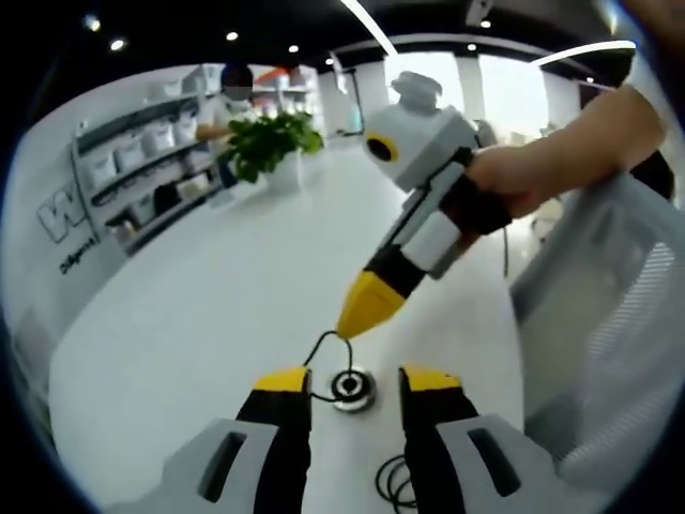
Query: Tell me the distance from the viewpoint to the surface at column 382, row 299.
Result: ~5.2 inches
Query: Tell me the distance from the viewpoint to the surface at column 412, row 187.
Result: ~7.0 inches
Query: Tell me the distance from the viewpoint to the surface at column 455, row 320.
Result: ~8.4 inches
Query: Tell me the distance from the viewpoint to the surface at column 304, row 140.
Result: ~26.1 inches
Query: Tell me the distance from the viewpoint to the surface at column 174, row 336.
Result: ~9.8 inches
Query: Tell me the distance from the viewpoint to the surface at column 291, row 296.
Result: ~11.4 inches
